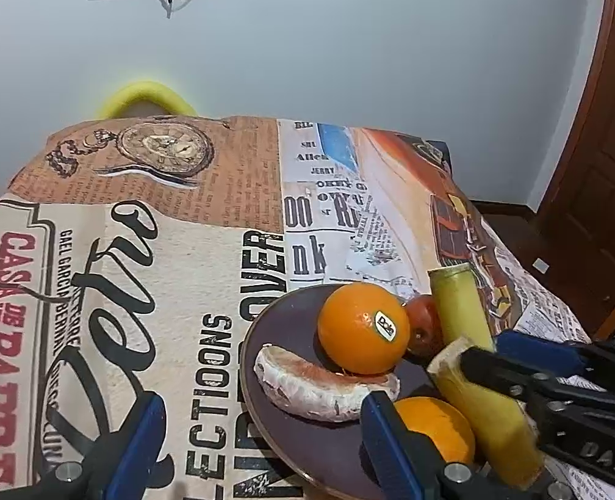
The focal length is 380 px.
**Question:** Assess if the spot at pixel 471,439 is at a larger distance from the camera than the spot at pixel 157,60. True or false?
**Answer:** False

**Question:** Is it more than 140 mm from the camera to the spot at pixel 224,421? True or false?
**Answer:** True

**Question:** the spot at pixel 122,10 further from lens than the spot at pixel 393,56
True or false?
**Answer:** False

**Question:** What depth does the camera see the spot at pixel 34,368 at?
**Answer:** About 204 mm from the camera.

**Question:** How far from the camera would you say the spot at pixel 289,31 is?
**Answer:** Somewhere near 1117 mm.

